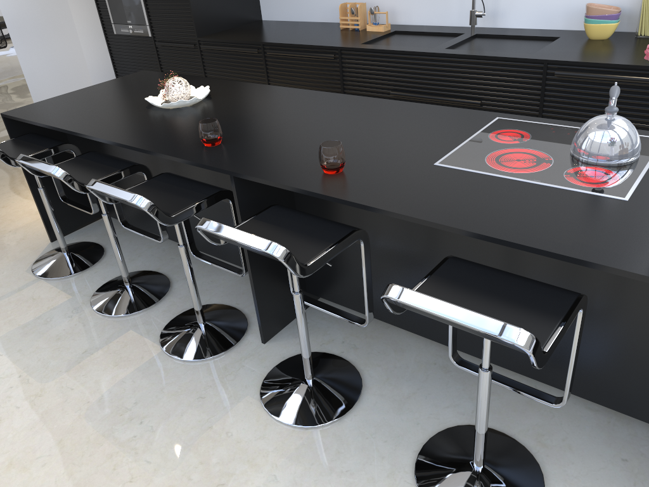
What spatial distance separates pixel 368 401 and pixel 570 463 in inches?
29.2

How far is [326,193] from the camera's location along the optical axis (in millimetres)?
1901

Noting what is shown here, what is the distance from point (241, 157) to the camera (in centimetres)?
226

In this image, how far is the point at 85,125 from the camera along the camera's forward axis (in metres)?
2.85

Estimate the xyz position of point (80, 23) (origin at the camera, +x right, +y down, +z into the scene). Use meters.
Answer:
(-2.34, -2.12, 5.40)

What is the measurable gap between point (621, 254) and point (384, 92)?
107 inches

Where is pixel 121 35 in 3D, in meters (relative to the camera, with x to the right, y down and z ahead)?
(-1.97, -2.02, 5.46)

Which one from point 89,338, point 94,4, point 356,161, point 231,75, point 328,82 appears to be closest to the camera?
point 356,161

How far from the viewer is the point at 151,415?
226 cm

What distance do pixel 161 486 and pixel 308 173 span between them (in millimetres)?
1222

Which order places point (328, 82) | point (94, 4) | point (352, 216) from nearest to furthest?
point (352, 216)
point (328, 82)
point (94, 4)

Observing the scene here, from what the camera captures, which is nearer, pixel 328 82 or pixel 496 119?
pixel 496 119

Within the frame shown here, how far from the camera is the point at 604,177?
180 cm

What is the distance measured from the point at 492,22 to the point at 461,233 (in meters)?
2.99

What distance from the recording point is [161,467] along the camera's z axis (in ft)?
6.68

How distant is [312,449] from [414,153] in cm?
116

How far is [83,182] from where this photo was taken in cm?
249

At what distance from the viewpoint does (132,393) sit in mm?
2376

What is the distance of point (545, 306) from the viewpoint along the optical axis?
146 centimetres

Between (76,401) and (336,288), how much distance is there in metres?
1.21

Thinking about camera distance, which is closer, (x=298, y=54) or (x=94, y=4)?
(x=298, y=54)

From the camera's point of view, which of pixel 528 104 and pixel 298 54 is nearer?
pixel 528 104

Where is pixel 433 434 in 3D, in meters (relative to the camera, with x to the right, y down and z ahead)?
(0.40, 0.70, 2.05)
